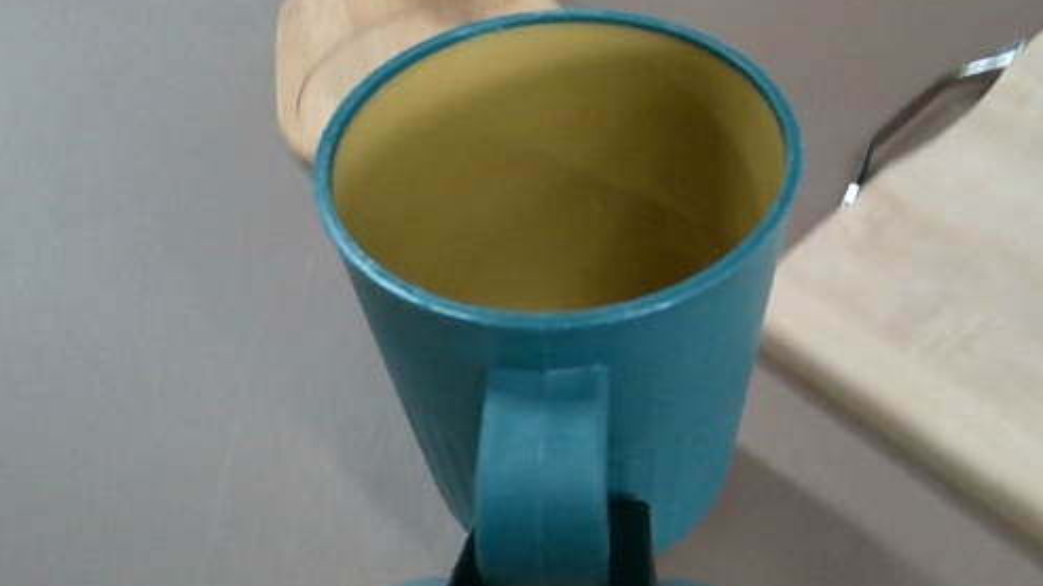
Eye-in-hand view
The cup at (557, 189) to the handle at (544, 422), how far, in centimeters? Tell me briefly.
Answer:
As the crow flies, the cup at (557, 189) to the handle at (544, 422) is 8.0 cm.
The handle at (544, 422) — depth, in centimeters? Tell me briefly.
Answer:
The estimated depth of the handle at (544, 422) from the camera is 10.7 cm.
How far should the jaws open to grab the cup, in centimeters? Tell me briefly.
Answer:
For the cup, the width is 6.8 cm.
